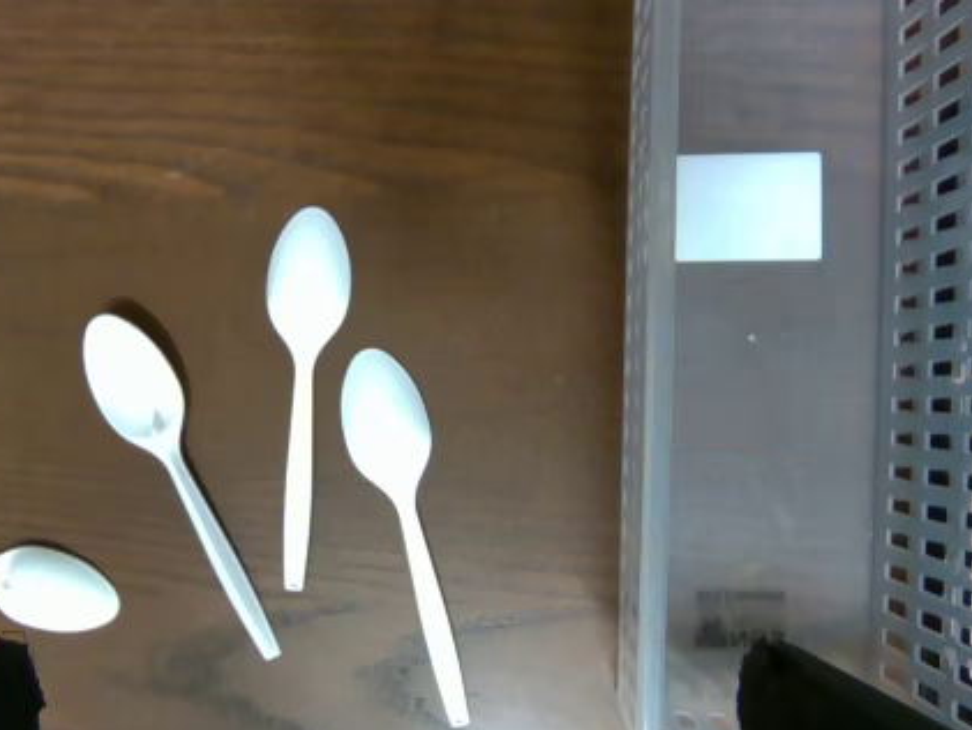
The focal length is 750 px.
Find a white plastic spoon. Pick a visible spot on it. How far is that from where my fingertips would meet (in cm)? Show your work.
Where the fingertips would meet: at (371, 682), depth ≈ 9.5 cm
White plastic spoon: at (310, 276), depth ≈ 32.7 cm
Ahead = object depth − fingertip depth = 32.7 − 9.5 = 23.2 cm
Right of the fingertips ≈ -2.9 cm
Down from the fingertips ≈ -9.5 cm
Total distance = √(ahead² + right² + down²) = √(23.2² + (-2.9)² + (-9.5)²) = 25.2 cm
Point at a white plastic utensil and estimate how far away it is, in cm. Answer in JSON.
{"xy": [130, 373], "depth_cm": 32.8}
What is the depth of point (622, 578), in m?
0.320
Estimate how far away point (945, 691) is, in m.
0.266
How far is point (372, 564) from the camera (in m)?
0.331
